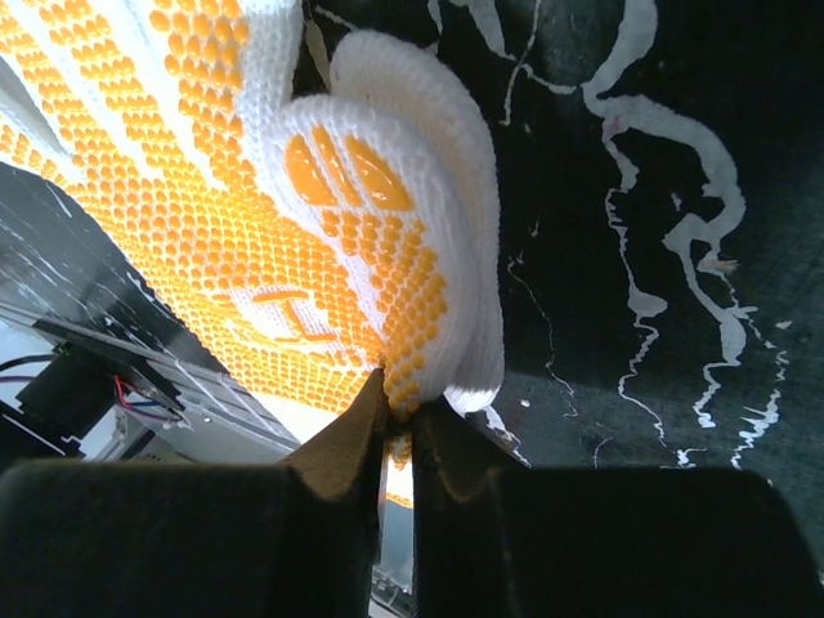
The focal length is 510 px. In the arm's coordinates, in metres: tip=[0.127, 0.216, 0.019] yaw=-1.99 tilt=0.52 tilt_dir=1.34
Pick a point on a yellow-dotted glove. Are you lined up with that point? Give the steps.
Yellow-dotted glove: at (316, 232)
Going straight down, the gripper lands at: (421, 354)
Gap right in the image: about -0.015 m
Gap up in the image: about 0.062 m
Image right, in the arm's axes = (cos(yaw), sin(yaw)) = (cos(-1.99), sin(-1.99)) = (-0.407, -0.913)
Image up, in the arm's axes = (-sin(yaw), cos(yaw)) = (0.913, -0.407)
Move = gap right * image right + gap up * image up = -0.015 * (-0.407, -0.913) + 0.062 * (0.913, -0.407) = (0.063, -0.012) m
New position = tip + move = (0.127, 0.216) + (0.063, -0.012) = (0.190, 0.204) m
Distance to move = sqrt(0.063^2 + (-0.012)^2) = 0.064 m
Lined up (within 0.02 m)? 0.064 >= 0.02, so no
